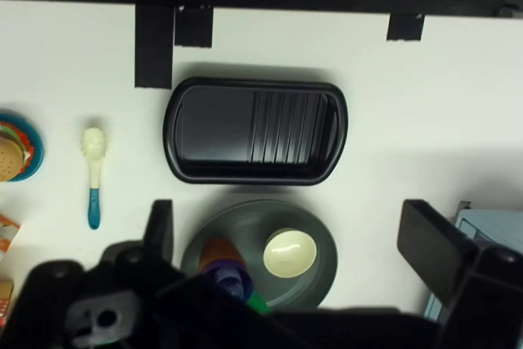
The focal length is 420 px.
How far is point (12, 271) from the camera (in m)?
0.655
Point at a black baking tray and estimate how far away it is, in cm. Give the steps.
Location: (256, 131)
Edges: (163, 129), (346, 133)
Span in pixels = sqrt((346 - 163)**2 + (133 - 129)**2) = 183 px
Physical span ~ 25.6 cm
Distance = focal length * physical span / span in pixels = 420 * 25.6 / 183 = 58.8 cm
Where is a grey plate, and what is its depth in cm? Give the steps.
Location: (248, 222)
Edges: (204, 225), (334, 277)
Span in pixels = sqrt((334 - 204)**2 + (277 - 225)**2) = 140 px
Physical span ~ 22.9 cm
Distance = focal length * physical span / span in pixels = 420 * 22.9 / 140 = 68.7 cm
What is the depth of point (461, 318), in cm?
8.4
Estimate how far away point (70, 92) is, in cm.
56.4
